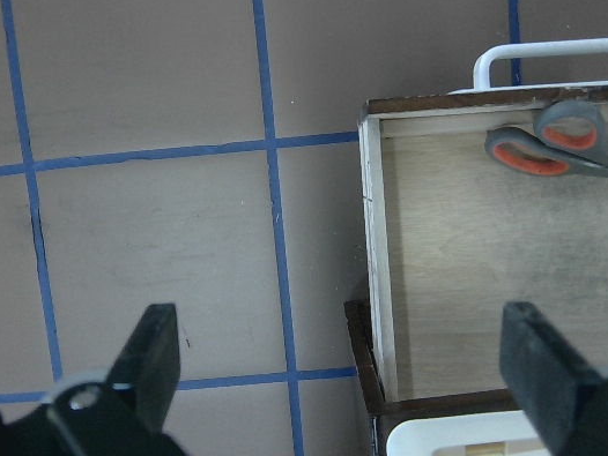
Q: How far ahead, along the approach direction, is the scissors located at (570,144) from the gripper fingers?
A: ~21.8 cm
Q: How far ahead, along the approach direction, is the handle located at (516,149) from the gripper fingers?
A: ~23.4 cm
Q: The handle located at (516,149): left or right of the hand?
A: Right
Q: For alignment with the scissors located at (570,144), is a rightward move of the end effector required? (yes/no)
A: Yes
